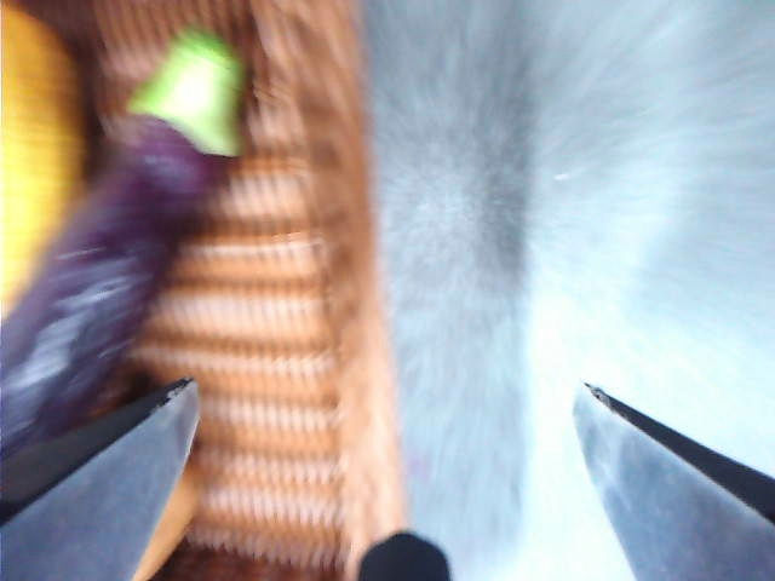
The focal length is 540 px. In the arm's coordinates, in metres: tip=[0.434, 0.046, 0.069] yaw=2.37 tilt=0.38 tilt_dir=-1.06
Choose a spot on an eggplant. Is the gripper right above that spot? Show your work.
Eggplant: pixel (86, 279)
Spot straight below the gripper: (451, 330)
Error right in the picture: about -0.087 m
Error up in the picture: about 0.022 m
Picture right, in the arm's axes = (cos(yaw), sin(yaw)) = (cos(2.37), sin(2.37)) = (-0.717, 0.697)
Picture up, in the arm's axes = (-sin(yaw), cos(yaw)) = (-0.697, -0.717)
Move = error right * picture right + error up * picture up = -0.087 * (-0.717, 0.697) + 0.022 * (-0.697, -0.717) = (0.047, -0.076) m
Goal = tip + move = (0.434, 0.046) + (0.047, -0.076) = (0.481, -0.030) m
Distance to move = sqrt(0.047^2 + (-0.076)^2) = 0.089 m
Lined up (within 0.02 m)? 0.089 >= 0.02, so no
